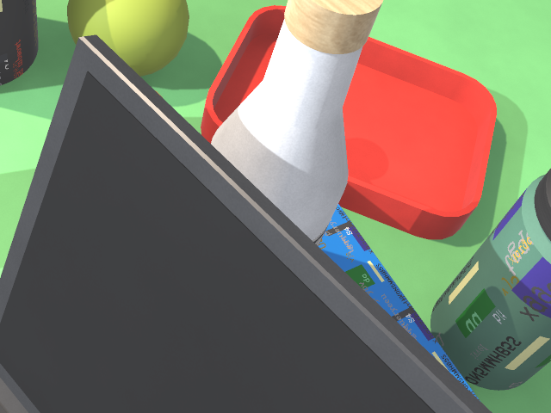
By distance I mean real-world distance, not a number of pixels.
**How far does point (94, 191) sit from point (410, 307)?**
19.5 cm

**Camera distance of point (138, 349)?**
29.6 cm

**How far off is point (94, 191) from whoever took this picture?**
28.5 cm

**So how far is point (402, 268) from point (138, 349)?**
22.1 cm

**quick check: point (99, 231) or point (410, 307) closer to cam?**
point (99, 231)

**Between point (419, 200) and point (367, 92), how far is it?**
9.7 cm

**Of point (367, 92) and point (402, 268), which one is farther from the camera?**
point (367, 92)

